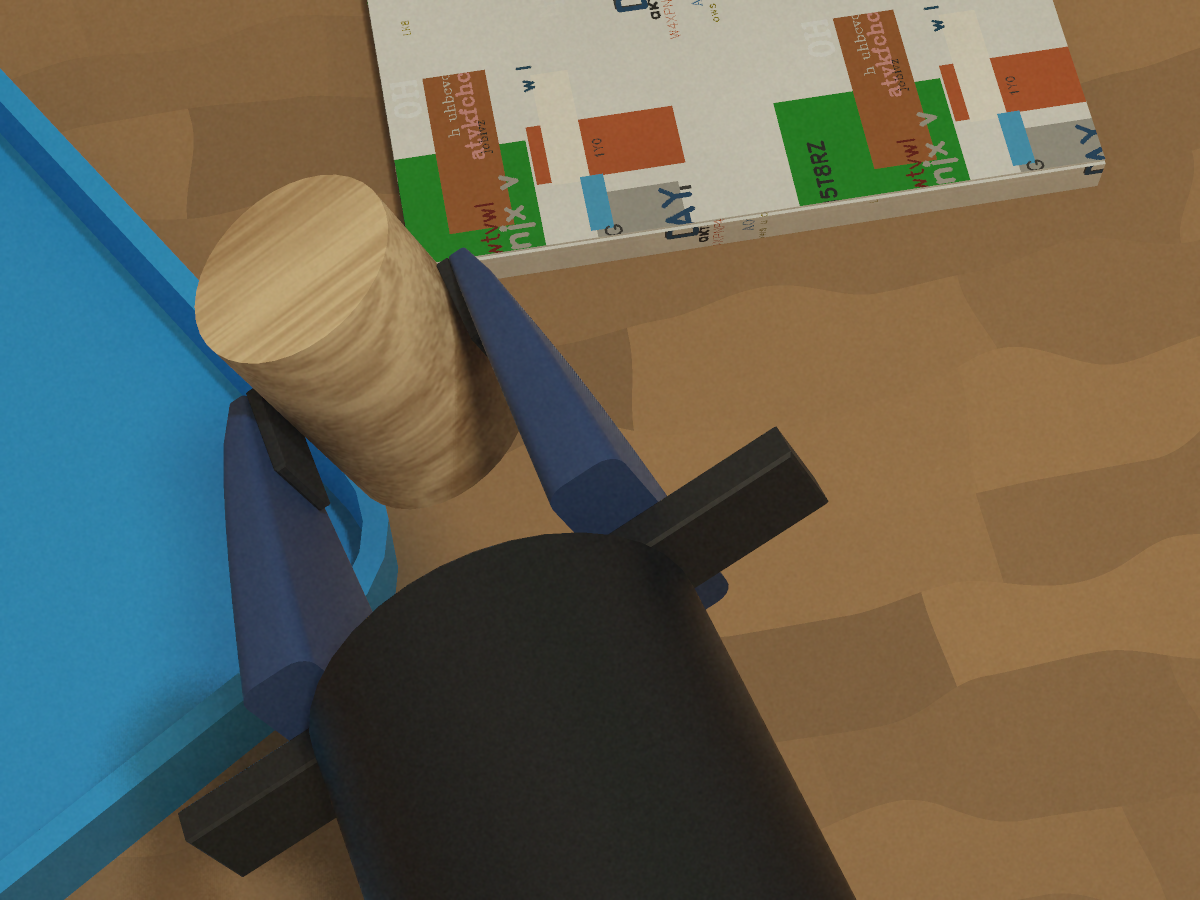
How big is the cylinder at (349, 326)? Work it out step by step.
True size ≈ 5.7 cm
Edge pixels: (239, 217), (491, 468)
Apparent size = √((491 − 239)² + (468 − 217)²) = 356 px
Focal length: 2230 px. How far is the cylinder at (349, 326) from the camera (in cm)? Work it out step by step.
Depth = focal length × true size ÷ apparent size = 2230 × 5.7 ÷ 356 = 35.7 cm
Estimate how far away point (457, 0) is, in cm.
69.3
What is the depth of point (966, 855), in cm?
58.9
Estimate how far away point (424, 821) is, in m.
0.275
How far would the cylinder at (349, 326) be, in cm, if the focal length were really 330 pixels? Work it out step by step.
Depth = focal length × true size ÷ apparent size = 330 × 5.7 ÷ 356 = 5.3 cm
